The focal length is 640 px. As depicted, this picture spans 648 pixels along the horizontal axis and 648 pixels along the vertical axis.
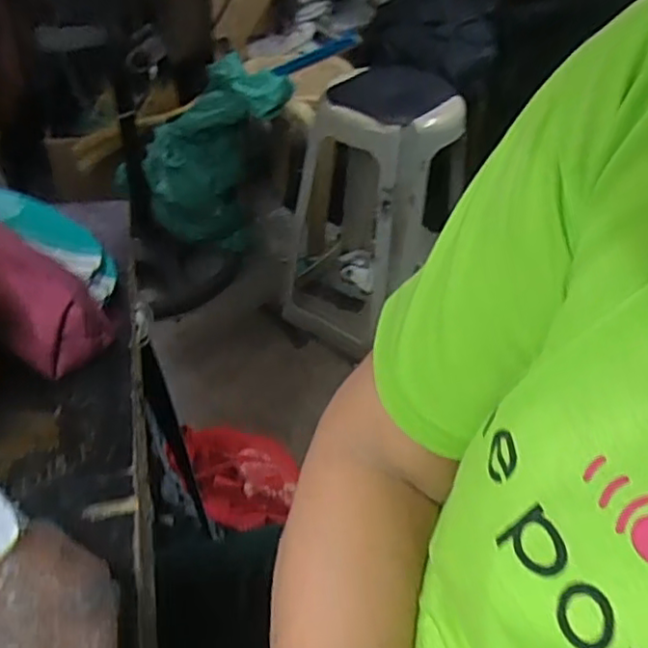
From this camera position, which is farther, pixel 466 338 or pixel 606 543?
pixel 466 338

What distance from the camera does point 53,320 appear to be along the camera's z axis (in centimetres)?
42.7

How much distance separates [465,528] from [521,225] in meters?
0.119

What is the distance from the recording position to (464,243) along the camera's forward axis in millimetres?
264

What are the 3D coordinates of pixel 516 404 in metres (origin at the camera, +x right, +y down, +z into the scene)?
(0.071, 0.030, 0.236)

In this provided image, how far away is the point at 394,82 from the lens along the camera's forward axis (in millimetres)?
1202

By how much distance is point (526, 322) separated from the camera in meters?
0.240

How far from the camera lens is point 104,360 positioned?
45.3 centimetres

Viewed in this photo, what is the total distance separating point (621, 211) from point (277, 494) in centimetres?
84.2

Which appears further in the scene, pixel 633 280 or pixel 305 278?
pixel 305 278

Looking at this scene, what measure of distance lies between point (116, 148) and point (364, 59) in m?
0.648

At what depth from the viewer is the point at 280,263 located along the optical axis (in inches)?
66.74

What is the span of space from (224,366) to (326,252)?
452 mm

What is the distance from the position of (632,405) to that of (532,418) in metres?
0.039

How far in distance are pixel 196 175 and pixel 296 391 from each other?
581 mm

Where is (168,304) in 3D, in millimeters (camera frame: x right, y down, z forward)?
(-395, -50, 1629)

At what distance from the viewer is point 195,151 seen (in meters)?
1.483

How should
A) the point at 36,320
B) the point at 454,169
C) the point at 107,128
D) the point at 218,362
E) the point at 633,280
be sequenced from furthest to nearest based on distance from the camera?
1. the point at 107,128
2. the point at 218,362
3. the point at 454,169
4. the point at 36,320
5. the point at 633,280

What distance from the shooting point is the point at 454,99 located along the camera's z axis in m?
1.160

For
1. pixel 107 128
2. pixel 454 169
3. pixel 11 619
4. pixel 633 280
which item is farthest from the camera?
pixel 107 128

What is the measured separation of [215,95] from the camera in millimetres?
1360

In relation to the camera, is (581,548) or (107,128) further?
(107,128)

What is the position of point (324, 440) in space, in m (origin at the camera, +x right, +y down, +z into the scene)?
(0.000, 0.062, 0.342)
